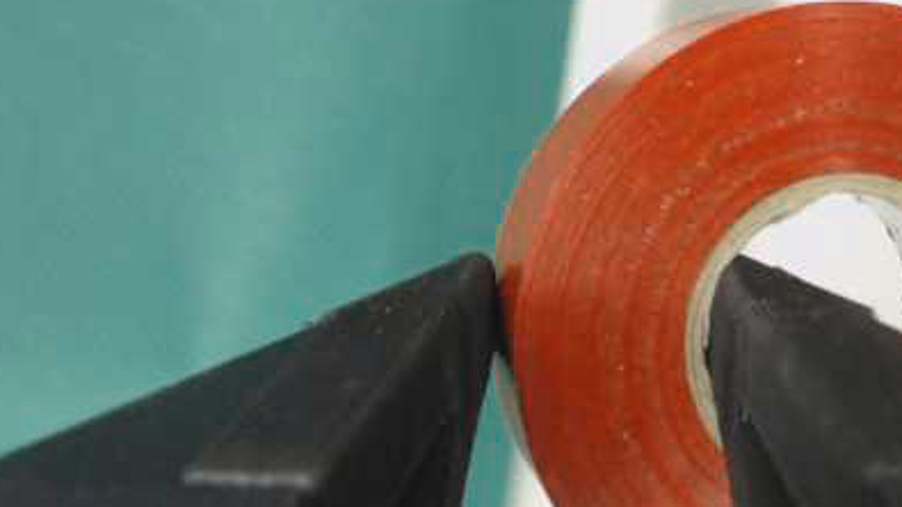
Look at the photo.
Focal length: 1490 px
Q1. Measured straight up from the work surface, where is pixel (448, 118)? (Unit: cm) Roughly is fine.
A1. about 0cm

